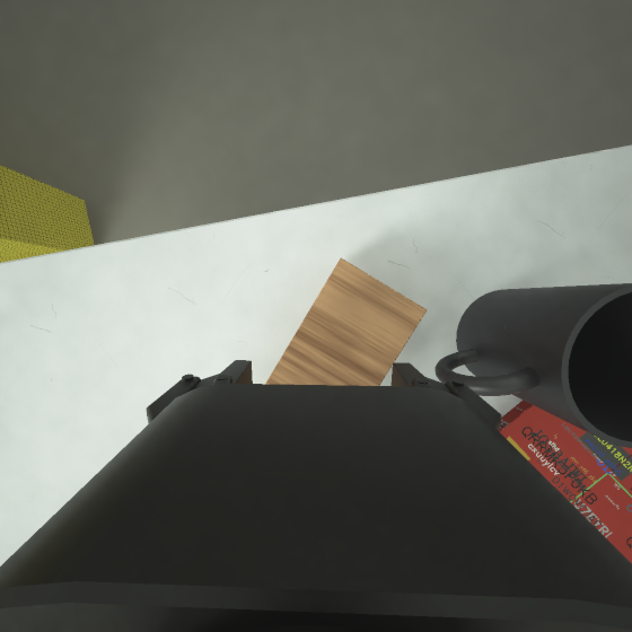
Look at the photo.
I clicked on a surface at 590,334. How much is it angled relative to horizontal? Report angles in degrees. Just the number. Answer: 90
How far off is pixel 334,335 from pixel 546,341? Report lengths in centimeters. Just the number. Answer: 11.0
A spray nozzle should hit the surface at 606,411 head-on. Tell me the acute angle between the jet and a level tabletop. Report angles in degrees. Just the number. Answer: 0
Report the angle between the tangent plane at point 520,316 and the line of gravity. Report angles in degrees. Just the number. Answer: 0
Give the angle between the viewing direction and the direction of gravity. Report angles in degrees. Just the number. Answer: 4
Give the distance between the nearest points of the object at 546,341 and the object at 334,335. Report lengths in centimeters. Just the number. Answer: 2.5
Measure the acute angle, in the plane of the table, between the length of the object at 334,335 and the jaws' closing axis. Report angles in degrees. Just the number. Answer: 60
